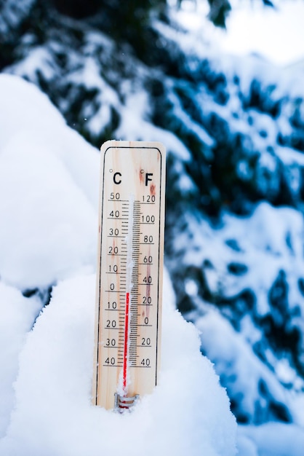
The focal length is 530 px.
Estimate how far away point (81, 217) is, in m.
0.453
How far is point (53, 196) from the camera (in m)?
0.449
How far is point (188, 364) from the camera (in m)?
0.371
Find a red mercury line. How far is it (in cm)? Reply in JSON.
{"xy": [126, 344], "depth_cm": 35.9}
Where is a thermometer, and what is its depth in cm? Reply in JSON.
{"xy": [129, 272], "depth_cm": 36.2}
